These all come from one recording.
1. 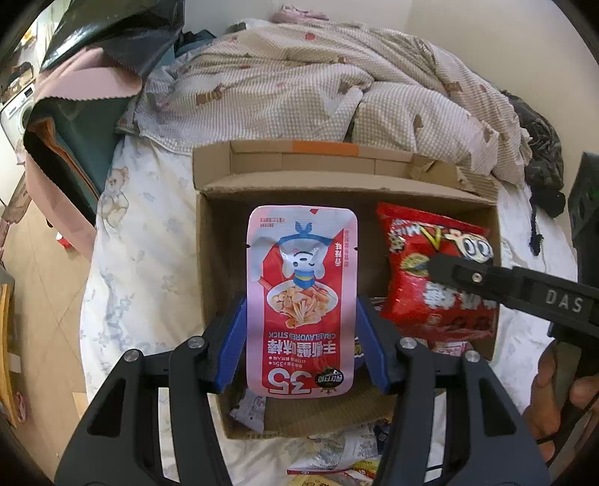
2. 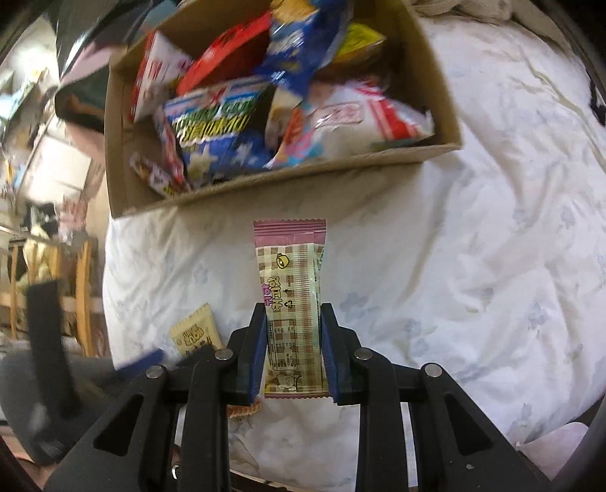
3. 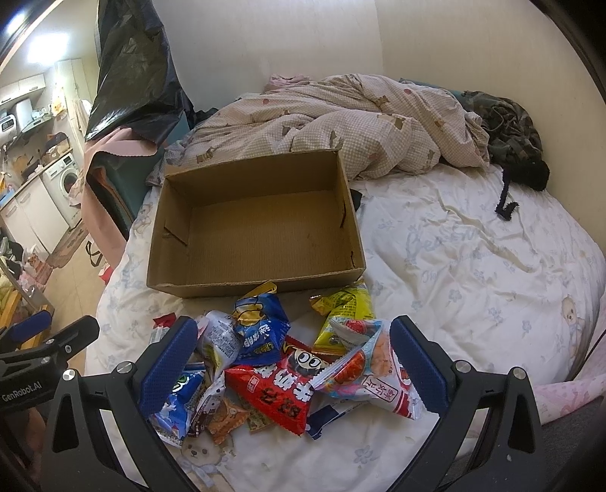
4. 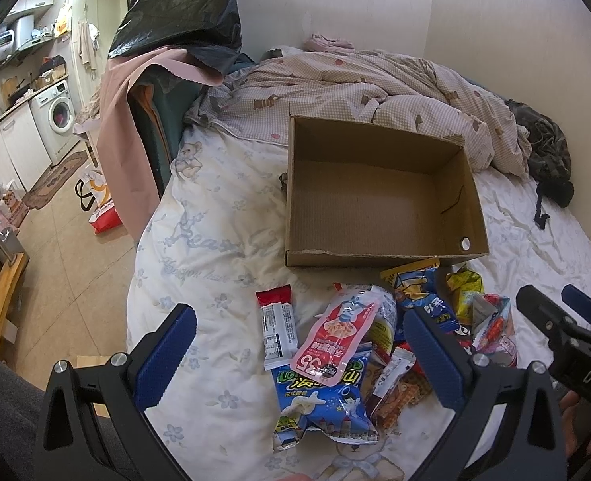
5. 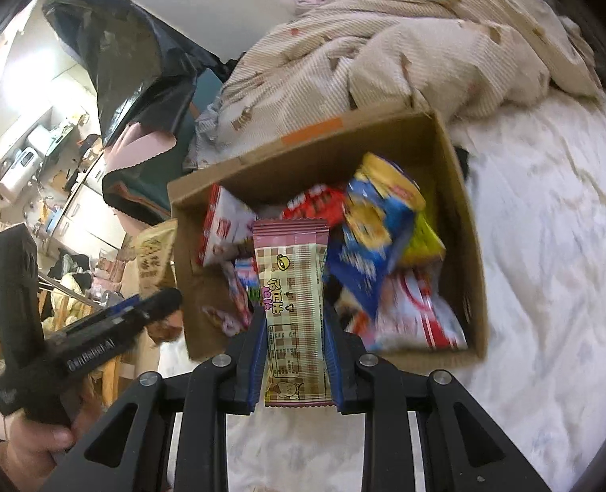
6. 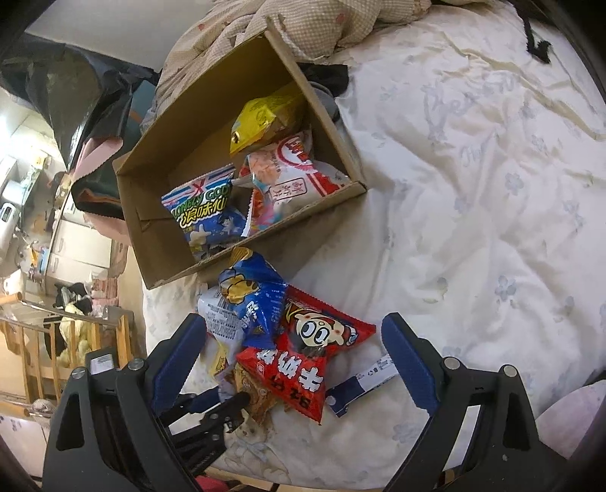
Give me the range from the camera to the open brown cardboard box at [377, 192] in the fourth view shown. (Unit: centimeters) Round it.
38 centimetres.
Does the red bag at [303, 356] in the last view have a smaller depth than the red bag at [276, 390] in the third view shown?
Yes.
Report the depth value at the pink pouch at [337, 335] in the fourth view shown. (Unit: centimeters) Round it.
22 centimetres.
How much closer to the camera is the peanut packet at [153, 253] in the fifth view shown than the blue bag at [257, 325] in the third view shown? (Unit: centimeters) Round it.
6 centimetres.
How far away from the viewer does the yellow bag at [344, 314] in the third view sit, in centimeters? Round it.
25 centimetres.
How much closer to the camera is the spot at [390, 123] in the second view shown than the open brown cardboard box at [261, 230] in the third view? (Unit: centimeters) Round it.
28 centimetres.
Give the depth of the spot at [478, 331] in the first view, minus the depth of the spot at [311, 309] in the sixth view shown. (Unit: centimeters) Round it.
-8 centimetres.
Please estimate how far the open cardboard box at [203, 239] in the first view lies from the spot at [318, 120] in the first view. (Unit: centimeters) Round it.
34 centimetres.
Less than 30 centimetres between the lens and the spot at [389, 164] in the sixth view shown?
Yes.
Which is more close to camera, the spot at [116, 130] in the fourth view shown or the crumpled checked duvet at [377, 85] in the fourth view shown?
The spot at [116, 130] in the fourth view shown.
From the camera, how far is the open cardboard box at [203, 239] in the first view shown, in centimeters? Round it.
13 centimetres.
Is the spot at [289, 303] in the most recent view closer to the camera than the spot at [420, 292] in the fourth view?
Yes.
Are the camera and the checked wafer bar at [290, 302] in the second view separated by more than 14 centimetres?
No.
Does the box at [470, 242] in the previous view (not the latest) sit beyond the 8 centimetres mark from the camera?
Yes.
